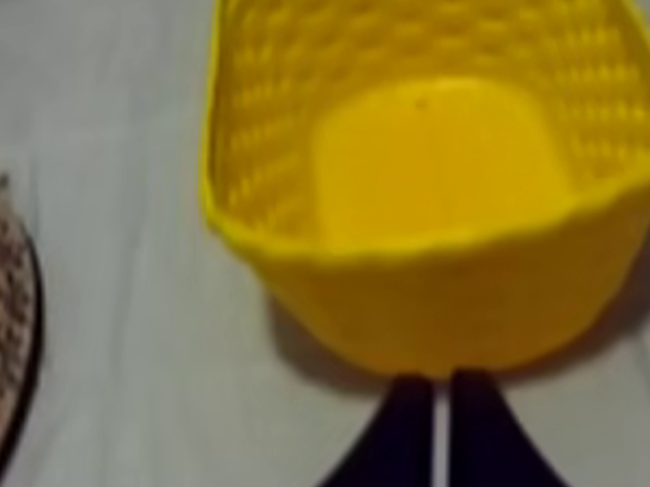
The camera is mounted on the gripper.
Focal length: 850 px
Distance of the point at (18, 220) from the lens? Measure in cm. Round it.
About 44 centimeters.
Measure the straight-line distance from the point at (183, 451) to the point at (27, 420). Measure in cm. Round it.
About 8 centimeters.
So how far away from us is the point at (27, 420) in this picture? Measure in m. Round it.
About 0.38 meters.
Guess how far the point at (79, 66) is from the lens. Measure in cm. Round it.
About 56 centimeters.
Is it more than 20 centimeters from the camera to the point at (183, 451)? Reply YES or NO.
YES.
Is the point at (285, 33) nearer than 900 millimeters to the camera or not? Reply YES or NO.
YES.
